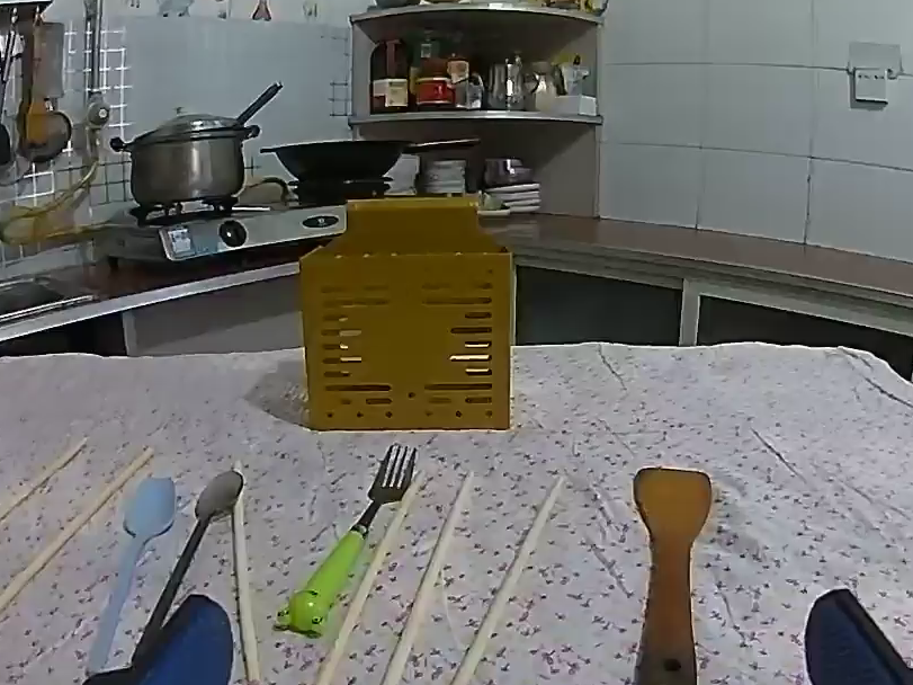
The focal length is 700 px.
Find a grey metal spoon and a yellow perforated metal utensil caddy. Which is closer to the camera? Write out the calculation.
Grey metal spoon: at (217, 498), depth ≈ 38.9 cm
Yellow perforated metal utensil caddy: at (411, 295), depth ≈ 48.3 cm
Depths: 38.9 < 48.3
Closer: grey metal spoon
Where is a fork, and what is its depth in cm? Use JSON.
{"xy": [304, 611], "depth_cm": 29.1}
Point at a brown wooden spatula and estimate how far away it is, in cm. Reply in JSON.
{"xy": [673, 498], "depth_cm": 40.9}
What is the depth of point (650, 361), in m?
0.67
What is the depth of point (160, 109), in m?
1.44
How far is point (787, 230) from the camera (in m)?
1.74
